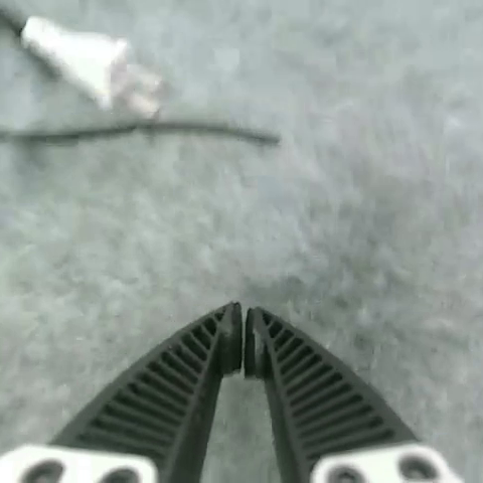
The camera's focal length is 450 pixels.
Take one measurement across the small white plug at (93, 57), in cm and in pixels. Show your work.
Real span: about 5.8 cm
Endpoints: (43, 18), (158, 109)
Span in pixels = sqrt((158 - 43)^2 + (109 - 18)^2) = 147 px
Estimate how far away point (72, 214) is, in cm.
15.8
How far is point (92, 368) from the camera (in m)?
0.146
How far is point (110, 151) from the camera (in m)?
0.168
